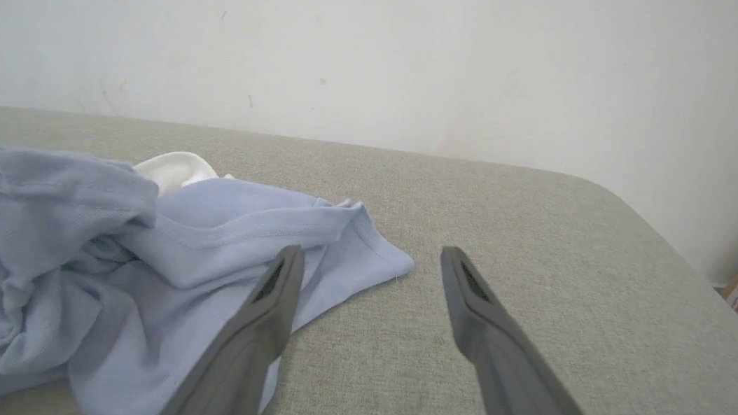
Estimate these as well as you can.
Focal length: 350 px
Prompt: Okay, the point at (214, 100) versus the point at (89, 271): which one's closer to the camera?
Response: the point at (89, 271)

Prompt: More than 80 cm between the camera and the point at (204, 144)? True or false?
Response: false

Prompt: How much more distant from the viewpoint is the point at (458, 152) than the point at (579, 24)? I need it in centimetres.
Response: approx. 12.6 cm

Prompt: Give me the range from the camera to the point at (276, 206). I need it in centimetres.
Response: approx. 21.5 cm

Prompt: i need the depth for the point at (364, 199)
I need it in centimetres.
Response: approx. 32.6 cm

